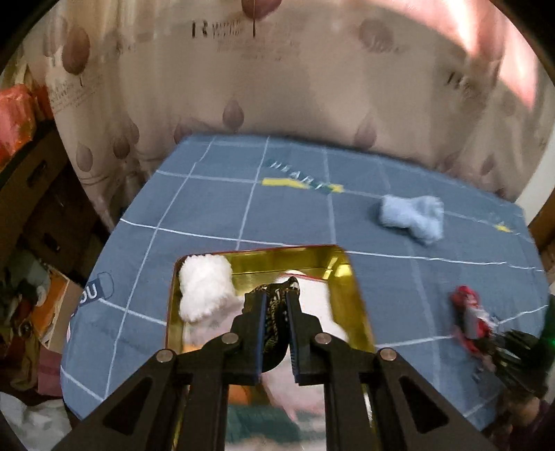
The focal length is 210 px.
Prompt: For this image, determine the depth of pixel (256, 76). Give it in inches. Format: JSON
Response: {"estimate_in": 12.4}

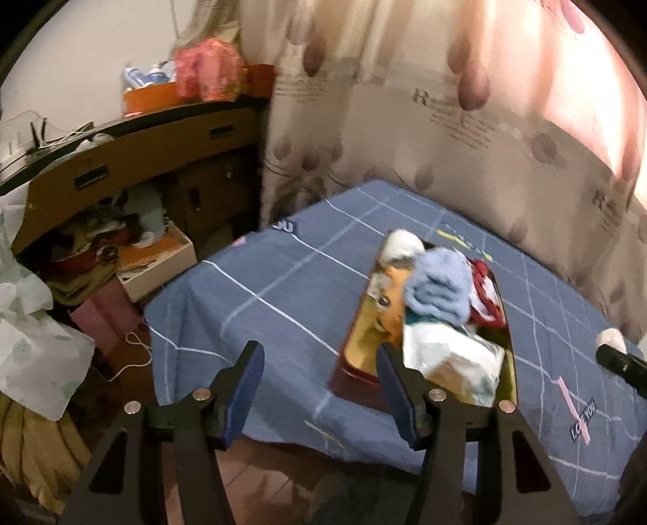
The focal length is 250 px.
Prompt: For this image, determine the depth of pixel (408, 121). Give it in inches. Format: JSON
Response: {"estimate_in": 20.4}

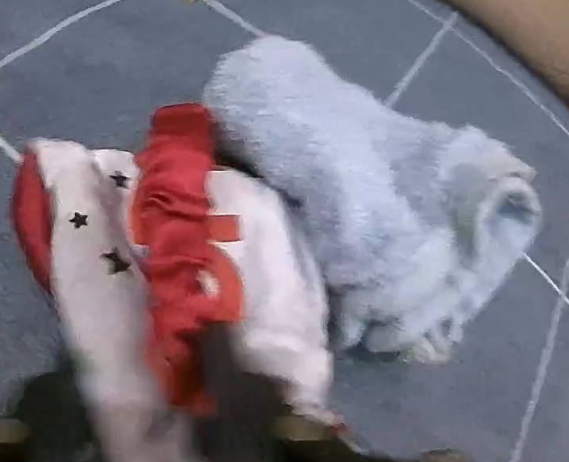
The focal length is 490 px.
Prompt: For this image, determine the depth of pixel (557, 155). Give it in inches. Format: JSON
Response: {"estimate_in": 10.5}

